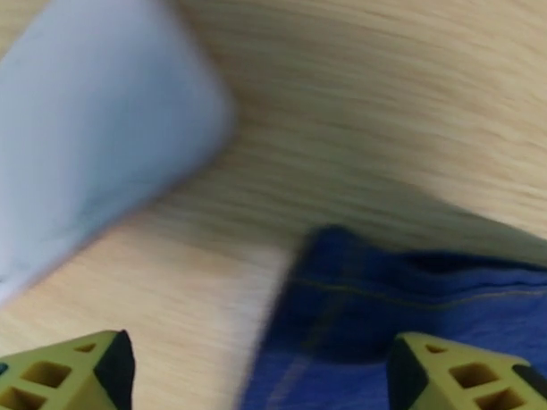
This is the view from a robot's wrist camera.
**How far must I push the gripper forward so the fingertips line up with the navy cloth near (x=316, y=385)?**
In the pointing direction, the distance still to close between the jaws and the navy cloth is 0.013m.

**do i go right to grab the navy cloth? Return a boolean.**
true

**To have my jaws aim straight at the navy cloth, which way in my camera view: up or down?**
To be aimed dead at the navy cloth, I should move in my camera view down.

